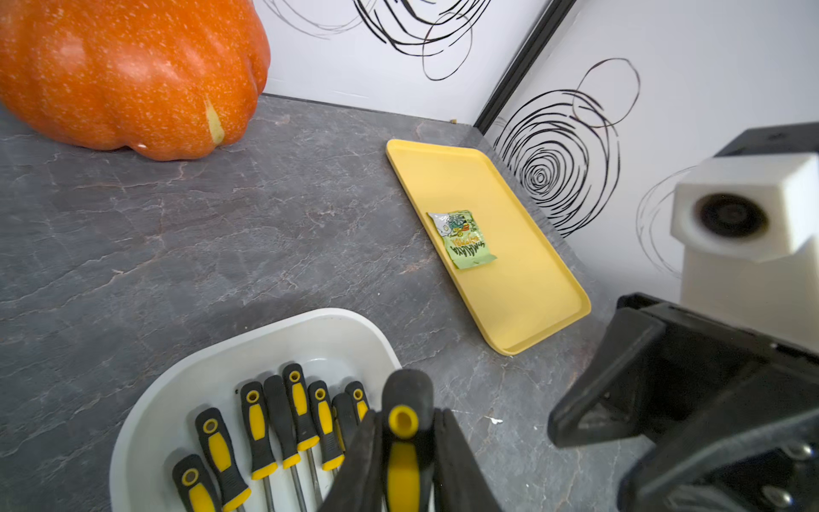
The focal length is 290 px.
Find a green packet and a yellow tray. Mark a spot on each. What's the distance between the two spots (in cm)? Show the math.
Green packet: pixel (456, 226), depth ≈ 45.3 cm
Yellow tray: pixel (524, 295), depth ≈ 44.4 cm
Difference in the image plane ≈ 14.6 cm
Depth difference = 45.3 - 44.4 = 0.9 cm
Distance = √(difference in the image plane² + depth difference²) = √(14.6² + 0.9²) = 14.6 cm
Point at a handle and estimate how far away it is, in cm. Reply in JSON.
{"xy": [211, 429], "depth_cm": 19.4}
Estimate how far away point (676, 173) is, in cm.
51.6
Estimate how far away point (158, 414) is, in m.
0.171
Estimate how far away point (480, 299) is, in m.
0.397
